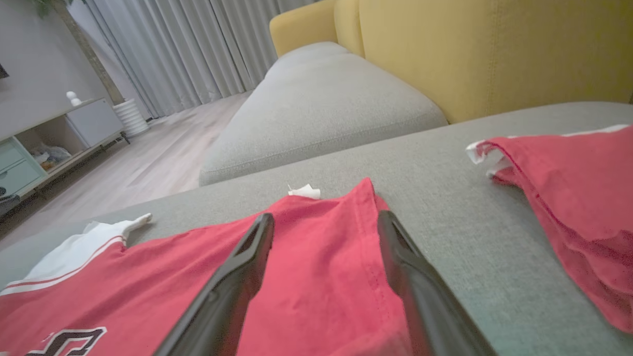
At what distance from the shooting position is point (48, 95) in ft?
7.506

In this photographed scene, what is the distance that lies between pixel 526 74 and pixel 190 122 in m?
2.947

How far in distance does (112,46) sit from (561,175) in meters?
4.356

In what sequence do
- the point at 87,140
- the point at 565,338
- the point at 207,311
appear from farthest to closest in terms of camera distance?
the point at 87,140 > the point at 565,338 > the point at 207,311

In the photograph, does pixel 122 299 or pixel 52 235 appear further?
pixel 52 235

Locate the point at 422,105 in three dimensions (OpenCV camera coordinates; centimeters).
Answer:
(21.7, -14.7, 52.8)

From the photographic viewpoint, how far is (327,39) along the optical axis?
8.103 feet

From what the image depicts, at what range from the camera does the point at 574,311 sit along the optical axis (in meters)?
0.115

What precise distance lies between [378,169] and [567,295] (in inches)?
7.26

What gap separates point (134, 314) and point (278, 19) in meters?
2.805

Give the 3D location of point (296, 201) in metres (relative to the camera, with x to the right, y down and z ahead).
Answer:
(-0.017, 0.021, 0.220)

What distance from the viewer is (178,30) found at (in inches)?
125.00

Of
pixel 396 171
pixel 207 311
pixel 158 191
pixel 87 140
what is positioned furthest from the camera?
pixel 87 140

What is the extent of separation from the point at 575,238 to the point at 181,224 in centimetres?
33.0

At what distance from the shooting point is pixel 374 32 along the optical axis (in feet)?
3.552

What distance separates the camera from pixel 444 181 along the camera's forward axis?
22.8 cm

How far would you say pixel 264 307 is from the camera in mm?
155

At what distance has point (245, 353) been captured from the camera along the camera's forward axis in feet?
0.437

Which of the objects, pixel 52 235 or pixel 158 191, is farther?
pixel 158 191

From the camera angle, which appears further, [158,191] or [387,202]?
[158,191]

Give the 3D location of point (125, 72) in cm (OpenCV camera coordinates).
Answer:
(-244.5, -135.0, 334.6)

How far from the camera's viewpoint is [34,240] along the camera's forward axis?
0.391 meters

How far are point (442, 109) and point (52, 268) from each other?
2.298 ft
